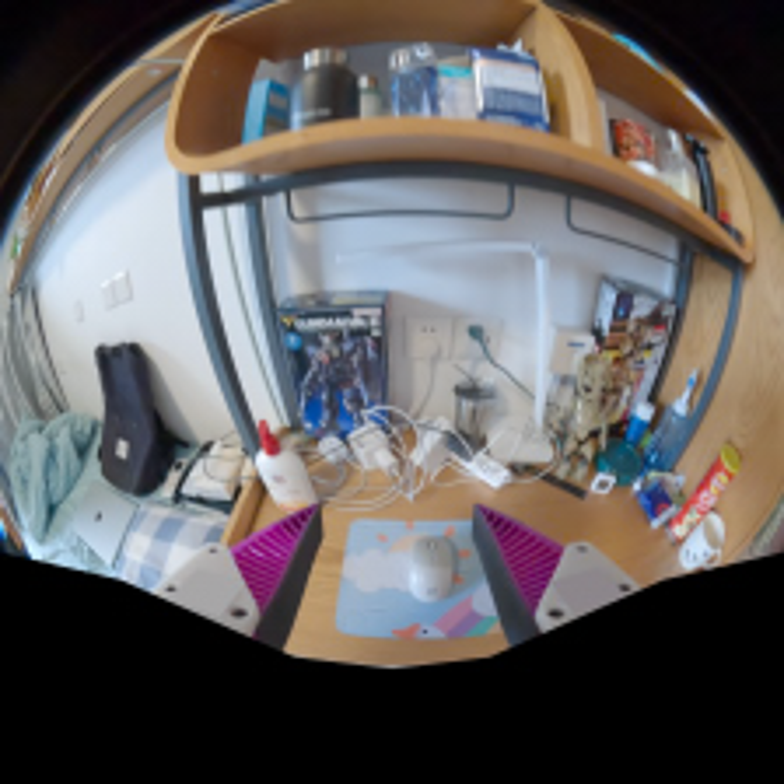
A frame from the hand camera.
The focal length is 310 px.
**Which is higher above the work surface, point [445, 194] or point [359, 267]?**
Point [445, 194]

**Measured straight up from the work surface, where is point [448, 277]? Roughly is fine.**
328 mm

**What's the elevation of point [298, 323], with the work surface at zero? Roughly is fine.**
277 mm

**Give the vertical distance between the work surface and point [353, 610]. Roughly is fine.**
0 mm

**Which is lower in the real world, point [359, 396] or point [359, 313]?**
Point [359, 396]

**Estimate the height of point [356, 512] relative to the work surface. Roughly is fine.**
0 mm

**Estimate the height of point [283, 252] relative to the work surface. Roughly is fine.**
391 mm

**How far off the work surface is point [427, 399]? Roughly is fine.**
63 mm

